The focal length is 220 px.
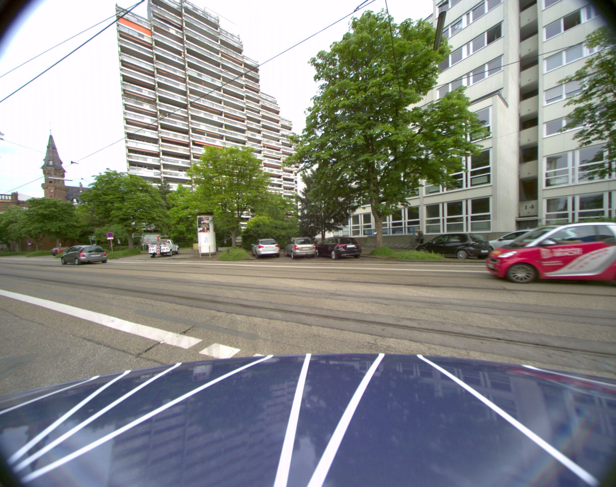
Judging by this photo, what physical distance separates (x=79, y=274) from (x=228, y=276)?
9.64 meters

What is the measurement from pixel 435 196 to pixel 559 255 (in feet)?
53.8

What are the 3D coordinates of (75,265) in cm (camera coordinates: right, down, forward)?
(-1980, 162, 1836)

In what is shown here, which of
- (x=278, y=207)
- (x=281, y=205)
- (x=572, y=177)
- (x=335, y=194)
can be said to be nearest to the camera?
(x=335, y=194)

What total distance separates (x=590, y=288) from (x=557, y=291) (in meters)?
0.54

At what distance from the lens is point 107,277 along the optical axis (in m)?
10.6

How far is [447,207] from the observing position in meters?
23.9

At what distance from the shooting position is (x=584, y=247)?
17.8ft

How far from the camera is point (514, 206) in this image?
65.4ft

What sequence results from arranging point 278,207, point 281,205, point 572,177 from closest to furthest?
point 572,177 < point 278,207 < point 281,205

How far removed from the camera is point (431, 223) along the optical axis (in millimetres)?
21708

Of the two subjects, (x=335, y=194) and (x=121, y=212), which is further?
(x=121, y=212)

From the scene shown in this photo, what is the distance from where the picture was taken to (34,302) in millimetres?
6241

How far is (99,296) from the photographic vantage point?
22.0 feet

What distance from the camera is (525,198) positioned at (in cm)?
2369

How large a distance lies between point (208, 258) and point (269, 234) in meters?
6.67

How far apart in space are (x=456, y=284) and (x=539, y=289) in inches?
68.9

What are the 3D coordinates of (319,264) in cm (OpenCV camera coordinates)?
(63, 109, 1288)

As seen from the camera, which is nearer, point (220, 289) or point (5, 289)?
point (220, 289)

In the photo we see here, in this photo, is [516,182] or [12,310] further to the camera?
[516,182]

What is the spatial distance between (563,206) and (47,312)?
1452 inches

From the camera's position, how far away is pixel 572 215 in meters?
18.3

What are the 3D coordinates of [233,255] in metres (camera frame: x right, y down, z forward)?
(-5.80, 0.78, 16.66)
